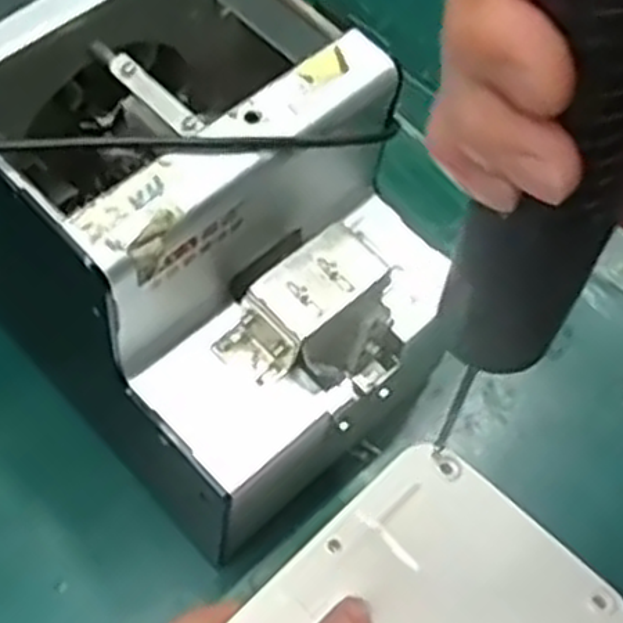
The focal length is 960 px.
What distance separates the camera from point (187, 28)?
1.190 feet

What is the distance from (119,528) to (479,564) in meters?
0.140

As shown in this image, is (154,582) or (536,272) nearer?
(536,272)

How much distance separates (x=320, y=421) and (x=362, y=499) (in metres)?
0.039

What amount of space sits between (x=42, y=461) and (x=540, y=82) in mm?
272

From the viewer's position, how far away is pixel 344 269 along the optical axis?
1.063 ft

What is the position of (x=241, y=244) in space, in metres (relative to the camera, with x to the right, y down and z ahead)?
(-0.026, -0.024, 0.347)

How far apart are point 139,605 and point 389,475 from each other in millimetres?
108

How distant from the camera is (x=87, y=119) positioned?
358 mm

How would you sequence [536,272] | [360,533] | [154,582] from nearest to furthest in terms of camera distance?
[536,272] → [360,533] → [154,582]

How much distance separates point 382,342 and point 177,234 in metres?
0.094

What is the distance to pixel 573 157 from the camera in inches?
7.95

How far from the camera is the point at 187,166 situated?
0.285 metres

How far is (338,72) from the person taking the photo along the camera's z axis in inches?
12.15

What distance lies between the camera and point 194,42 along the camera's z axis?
36.9 cm

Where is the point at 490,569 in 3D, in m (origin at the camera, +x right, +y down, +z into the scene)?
(0.061, 0.088, 0.333)

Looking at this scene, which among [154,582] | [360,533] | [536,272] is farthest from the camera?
[154,582]

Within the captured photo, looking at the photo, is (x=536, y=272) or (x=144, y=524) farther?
(x=144, y=524)

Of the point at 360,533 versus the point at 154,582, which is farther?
the point at 154,582

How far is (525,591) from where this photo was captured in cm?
33.2

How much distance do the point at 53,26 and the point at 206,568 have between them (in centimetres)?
20.8

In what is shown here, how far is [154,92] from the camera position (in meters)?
0.315

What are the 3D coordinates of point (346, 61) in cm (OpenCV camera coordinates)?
(1.1, -8.0, 31.2)
